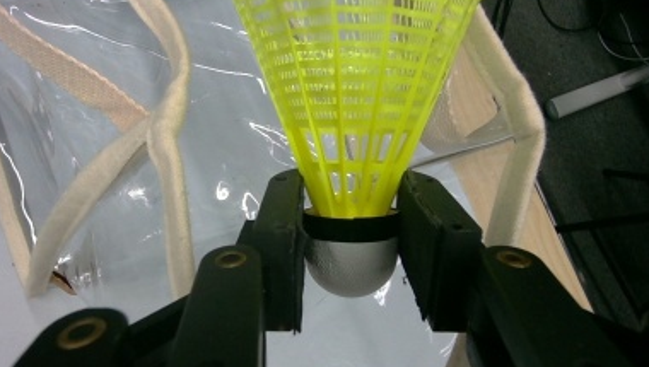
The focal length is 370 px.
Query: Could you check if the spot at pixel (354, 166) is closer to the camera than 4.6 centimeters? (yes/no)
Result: No
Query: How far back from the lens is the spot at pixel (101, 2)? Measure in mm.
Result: The camera is 273 millimeters from the spot at pixel (101, 2).
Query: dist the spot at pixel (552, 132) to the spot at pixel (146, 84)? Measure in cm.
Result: 129.0 centimeters or so.
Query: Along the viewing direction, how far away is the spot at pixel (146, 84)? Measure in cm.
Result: It's about 27.5 centimeters away.
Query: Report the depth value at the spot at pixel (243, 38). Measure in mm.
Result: Roughly 302 millimeters.
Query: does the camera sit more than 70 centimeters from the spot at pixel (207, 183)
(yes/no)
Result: No
